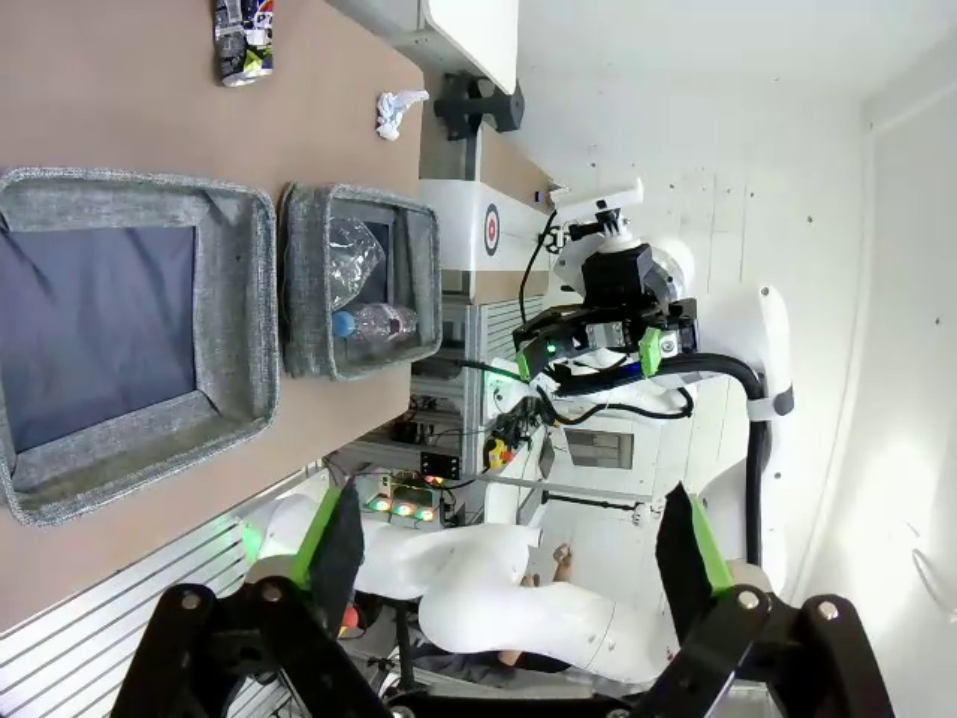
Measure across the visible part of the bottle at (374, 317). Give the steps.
True size ≈ 5.0 cm
Edges: (374, 304), (374, 341)
Size in the image = 341 − 304 = 37 px
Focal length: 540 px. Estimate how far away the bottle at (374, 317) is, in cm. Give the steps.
Depth = focal length × true size / size in the image = 540 × 5.0 / 37 = 73.0 cm
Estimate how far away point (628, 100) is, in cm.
313.6
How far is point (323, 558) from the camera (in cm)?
11.6
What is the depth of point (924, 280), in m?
2.000
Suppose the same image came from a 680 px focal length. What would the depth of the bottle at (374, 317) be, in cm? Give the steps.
Depth = focal length × true size / size in the image = 680 × 5.0 / 37 = 91.9 cm
